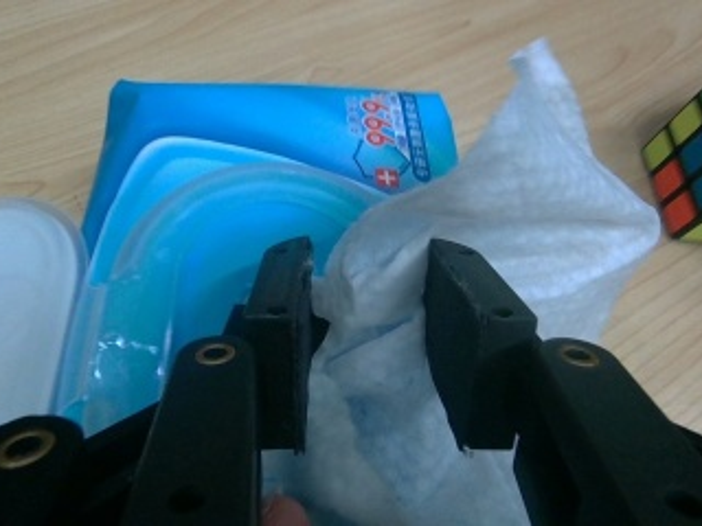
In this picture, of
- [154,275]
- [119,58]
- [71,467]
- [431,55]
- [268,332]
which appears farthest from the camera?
[431,55]

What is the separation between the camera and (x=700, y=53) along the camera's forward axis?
299 mm

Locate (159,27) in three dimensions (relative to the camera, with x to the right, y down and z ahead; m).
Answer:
(-0.105, -0.129, 0.253)

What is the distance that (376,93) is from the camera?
15.9 centimetres

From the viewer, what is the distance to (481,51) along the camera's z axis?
0.275 m

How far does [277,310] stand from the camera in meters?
0.079

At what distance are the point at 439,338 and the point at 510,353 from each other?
0.067 feet

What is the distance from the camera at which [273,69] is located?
0.249m

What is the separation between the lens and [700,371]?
20.0cm

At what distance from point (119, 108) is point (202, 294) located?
0.071 m

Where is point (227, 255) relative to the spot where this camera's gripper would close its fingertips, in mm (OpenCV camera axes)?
(-33, -9, 1)

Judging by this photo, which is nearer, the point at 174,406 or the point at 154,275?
the point at 174,406

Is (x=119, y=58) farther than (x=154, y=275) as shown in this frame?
Yes

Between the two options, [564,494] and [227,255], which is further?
[227,255]

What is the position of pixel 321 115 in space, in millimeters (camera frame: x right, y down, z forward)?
(-9, -46, 147)

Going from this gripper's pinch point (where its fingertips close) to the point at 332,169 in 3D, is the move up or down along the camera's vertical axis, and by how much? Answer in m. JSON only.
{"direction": "up", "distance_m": 0.035}

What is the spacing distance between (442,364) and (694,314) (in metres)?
0.177

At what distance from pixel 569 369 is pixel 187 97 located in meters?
0.125

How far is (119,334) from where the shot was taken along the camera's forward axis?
0.104m

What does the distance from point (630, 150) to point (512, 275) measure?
0.180 m

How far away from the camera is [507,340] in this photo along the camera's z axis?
76 millimetres

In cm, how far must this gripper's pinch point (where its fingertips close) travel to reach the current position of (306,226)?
2.2

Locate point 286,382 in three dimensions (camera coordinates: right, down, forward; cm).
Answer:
(-1.1, 2.0, 7.7)

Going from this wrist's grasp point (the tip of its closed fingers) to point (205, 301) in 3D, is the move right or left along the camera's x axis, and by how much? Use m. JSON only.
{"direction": "left", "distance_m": 0.038}

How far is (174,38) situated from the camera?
0.250 meters

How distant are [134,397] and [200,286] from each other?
29mm

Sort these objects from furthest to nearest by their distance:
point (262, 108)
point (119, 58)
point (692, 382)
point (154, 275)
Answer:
point (119, 58) → point (692, 382) → point (262, 108) → point (154, 275)
